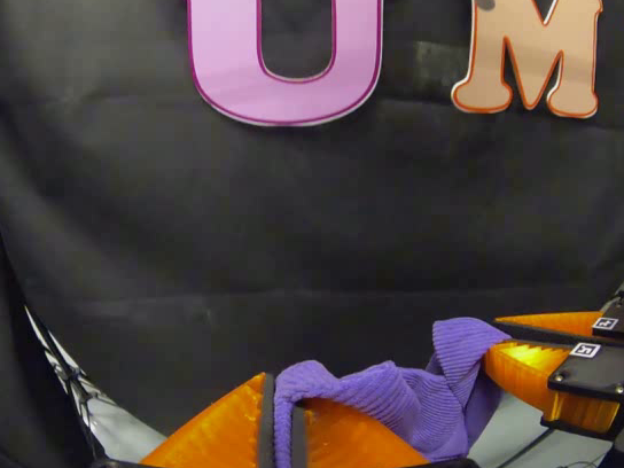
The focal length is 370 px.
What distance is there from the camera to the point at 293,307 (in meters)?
0.576

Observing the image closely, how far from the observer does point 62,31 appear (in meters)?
0.371

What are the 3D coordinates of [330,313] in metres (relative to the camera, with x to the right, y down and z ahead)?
(0.032, 0.149, 0.589)

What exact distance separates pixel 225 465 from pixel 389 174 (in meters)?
0.485

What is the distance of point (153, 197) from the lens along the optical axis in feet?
1.611

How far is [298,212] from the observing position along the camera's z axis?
20.72 inches

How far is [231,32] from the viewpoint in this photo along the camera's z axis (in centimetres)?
41.3

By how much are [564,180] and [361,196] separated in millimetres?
363

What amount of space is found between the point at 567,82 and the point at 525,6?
159mm

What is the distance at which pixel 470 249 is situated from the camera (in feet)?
1.850

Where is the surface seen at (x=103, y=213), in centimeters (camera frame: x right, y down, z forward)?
(-31.4, -3.0, 49.0)

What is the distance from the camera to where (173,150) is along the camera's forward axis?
46.9cm

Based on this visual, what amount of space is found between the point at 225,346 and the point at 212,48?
1.737 feet

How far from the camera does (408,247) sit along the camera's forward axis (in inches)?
21.87

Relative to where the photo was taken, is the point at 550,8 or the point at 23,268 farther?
the point at 23,268

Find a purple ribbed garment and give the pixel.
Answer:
[404, 396]

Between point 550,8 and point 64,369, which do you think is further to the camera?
point 64,369

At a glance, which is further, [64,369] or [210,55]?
[64,369]
